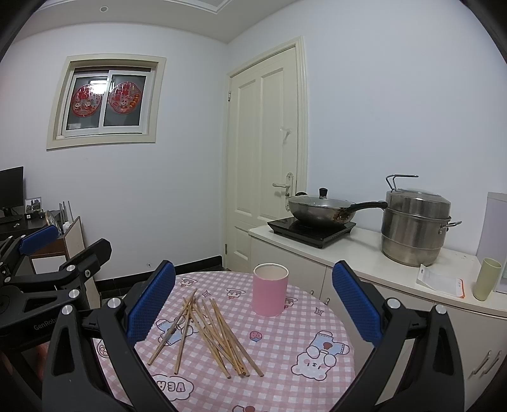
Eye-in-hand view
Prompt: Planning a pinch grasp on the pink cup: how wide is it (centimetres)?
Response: 7.5cm

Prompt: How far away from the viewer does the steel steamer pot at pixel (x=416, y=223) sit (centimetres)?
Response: 45.2cm

